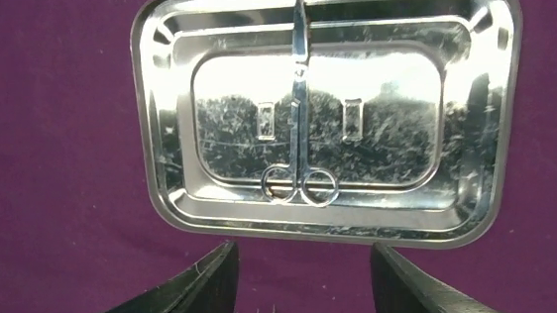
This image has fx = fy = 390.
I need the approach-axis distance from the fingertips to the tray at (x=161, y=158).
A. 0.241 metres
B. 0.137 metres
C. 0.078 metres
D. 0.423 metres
B. 0.137 metres
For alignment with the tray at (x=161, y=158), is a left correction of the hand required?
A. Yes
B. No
A. Yes
